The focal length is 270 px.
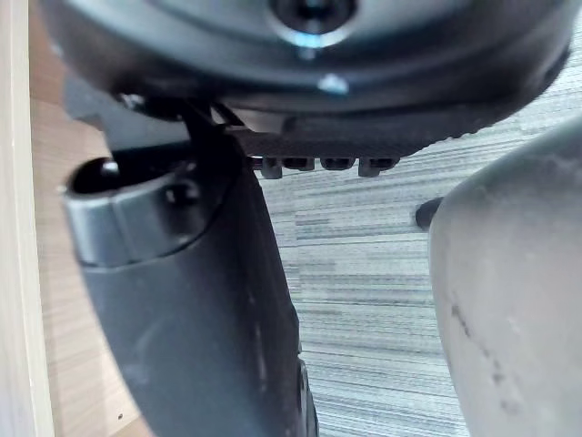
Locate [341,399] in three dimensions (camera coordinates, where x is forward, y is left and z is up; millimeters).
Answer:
(629, -103, -403)

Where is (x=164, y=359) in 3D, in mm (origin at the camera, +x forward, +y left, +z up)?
(65, 32, -32)

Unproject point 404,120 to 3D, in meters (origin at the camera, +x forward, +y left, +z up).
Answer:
(0.062, -0.024, 0.023)

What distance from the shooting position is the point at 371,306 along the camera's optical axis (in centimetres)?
60.2

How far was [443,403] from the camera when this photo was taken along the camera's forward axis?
1.832 ft

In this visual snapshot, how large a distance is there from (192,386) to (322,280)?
1.941 ft

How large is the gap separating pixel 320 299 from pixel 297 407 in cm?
57.3

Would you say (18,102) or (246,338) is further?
(18,102)

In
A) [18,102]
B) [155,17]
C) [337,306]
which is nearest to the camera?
[155,17]

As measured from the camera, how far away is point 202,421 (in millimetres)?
72

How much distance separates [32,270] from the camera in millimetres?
292

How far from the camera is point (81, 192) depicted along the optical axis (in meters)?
0.05

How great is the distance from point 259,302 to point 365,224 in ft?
1.79

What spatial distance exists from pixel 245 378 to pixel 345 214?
55.5 cm

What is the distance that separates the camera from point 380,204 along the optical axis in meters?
0.57

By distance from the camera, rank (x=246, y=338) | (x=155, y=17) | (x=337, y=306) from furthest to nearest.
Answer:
(x=337, y=306)
(x=246, y=338)
(x=155, y=17)

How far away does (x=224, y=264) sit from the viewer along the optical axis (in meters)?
0.06

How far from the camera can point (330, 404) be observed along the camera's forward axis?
2.092 ft

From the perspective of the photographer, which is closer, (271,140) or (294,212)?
(271,140)

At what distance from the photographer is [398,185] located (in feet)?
1.82

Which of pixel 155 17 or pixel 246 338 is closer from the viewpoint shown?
pixel 155 17

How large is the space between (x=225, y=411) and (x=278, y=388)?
0.054 ft

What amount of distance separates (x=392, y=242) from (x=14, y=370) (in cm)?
59.7
